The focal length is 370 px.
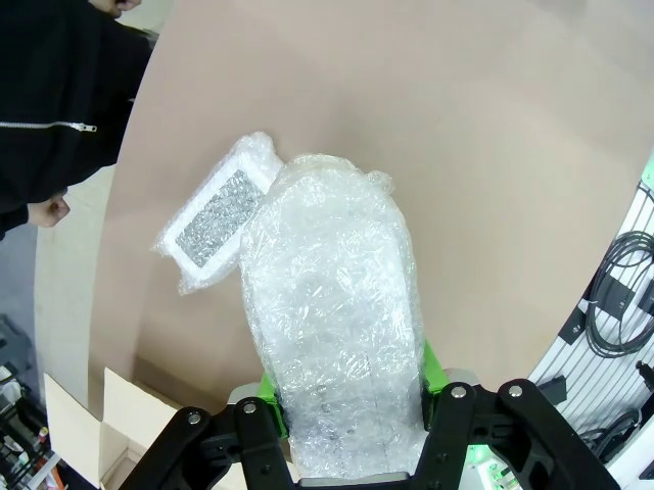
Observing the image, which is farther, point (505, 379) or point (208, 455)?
point (505, 379)

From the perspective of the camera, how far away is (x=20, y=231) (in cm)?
152.5

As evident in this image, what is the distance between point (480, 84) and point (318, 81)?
169mm

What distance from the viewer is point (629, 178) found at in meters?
0.334

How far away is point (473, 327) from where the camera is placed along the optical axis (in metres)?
0.414

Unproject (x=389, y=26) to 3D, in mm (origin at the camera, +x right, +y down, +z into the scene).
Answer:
(65, -228, 328)

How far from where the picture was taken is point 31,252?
5.077 feet

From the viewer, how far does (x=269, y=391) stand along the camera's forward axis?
0.115 meters

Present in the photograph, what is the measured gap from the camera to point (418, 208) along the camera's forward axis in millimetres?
381

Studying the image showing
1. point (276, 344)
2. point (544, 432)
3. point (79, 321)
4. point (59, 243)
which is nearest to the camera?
point (544, 432)

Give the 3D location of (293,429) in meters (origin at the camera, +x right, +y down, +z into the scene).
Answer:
(-0.011, 0.061, 0.114)

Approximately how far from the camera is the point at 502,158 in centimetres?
35.4

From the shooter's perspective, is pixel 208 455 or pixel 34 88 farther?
pixel 34 88

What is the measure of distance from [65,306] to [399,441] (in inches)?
80.24

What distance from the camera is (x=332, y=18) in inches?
13.07

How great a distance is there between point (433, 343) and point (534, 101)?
0.304m

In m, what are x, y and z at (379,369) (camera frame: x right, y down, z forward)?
(0.016, 0.037, 0.108)

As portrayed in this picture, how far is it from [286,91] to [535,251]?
328 mm

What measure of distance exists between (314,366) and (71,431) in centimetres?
57.3

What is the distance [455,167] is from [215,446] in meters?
0.347

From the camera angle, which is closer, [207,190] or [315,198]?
[315,198]

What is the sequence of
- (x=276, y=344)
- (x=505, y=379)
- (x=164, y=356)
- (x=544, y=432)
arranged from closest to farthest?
(x=544, y=432) → (x=276, y=344) → (x=505, y=379) → (x=164, y=356)

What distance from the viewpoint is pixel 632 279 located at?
1.647 ft
